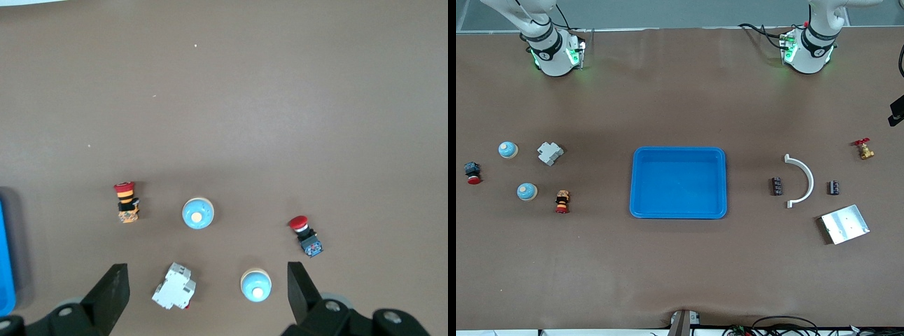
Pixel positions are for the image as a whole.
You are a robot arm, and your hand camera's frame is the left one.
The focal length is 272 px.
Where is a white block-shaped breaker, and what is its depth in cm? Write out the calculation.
Location: (173, 287)
Opposite edges: (163, 280), (191, 297)
Apparent span = √((191 - 163)² + (297 - 280)²) = 33 px
True span ≈ 6.5 cm
Distance from the camera = focal length · true span / apparent span = 272 · 6.5 / 33 = 53.6 cm
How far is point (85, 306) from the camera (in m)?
0.112
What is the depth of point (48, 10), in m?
0.524
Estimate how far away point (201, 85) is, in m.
0.538
